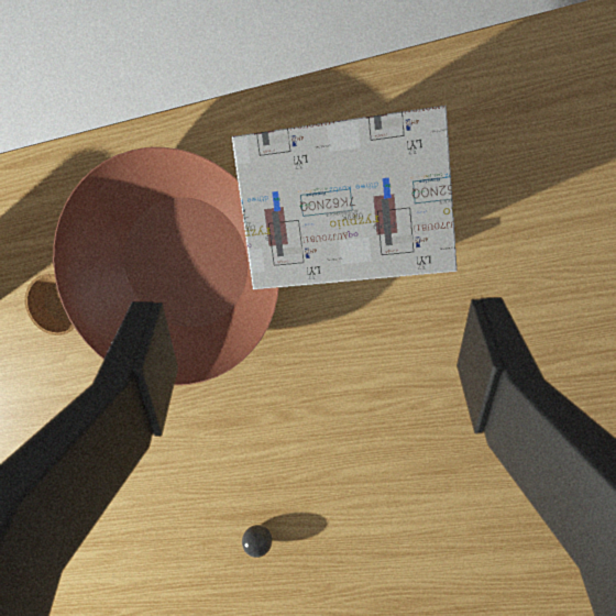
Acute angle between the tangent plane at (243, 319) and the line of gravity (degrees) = 45°
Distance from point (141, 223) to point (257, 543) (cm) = 39.5 cm
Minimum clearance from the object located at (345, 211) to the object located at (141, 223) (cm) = 2.5 cm
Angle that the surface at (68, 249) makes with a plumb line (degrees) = 32°
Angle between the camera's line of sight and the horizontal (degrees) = 74°
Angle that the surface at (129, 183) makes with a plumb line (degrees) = 42°
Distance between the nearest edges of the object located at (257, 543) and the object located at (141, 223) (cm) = 20.4 cm
